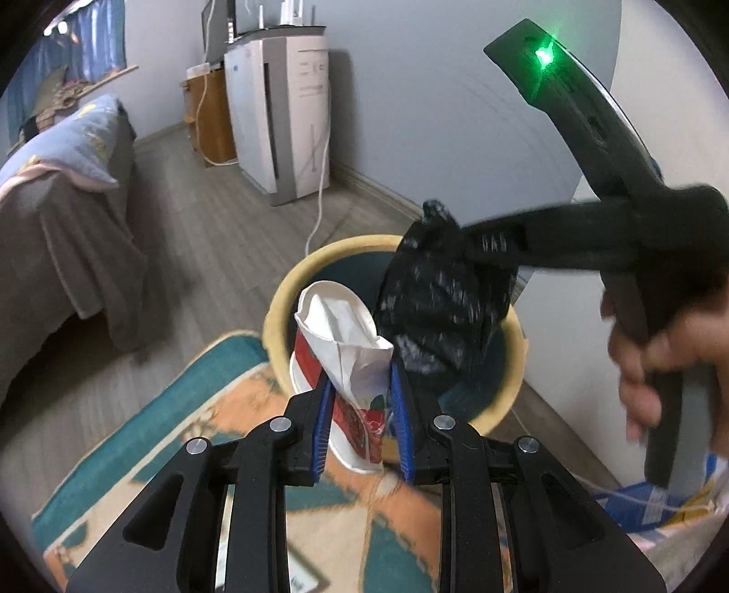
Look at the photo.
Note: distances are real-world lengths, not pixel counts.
point-to-point distance point column 423, row 63–point column 194, row 125	1163 mm
point column 263, row 293 depth value	626 mm
point column 361, row 532 observed depth	162 mm
point column 194, row 125 depth (from camera)	999 mm
spatial distance point column 361, row 532 to point column 447, row 146	711 mm
